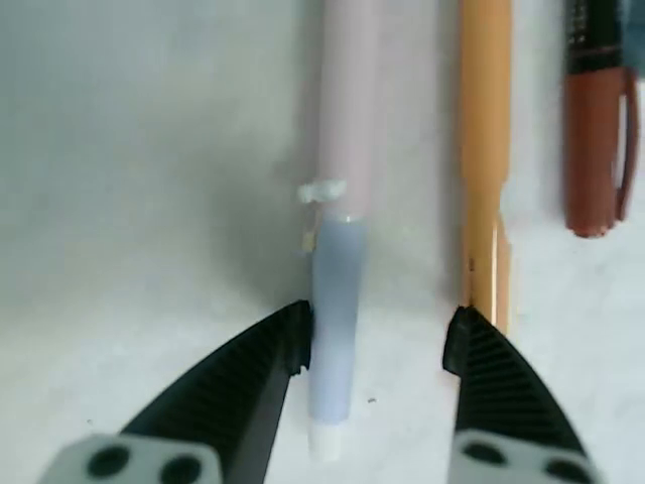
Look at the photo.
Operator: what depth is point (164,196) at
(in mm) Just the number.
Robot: 133
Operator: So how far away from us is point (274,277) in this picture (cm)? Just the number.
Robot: 14.4
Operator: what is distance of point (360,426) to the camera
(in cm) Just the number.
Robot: 16.3
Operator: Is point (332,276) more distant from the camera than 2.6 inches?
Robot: yes
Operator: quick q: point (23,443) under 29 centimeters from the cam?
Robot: yes
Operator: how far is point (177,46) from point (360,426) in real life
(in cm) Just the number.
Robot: 13.5
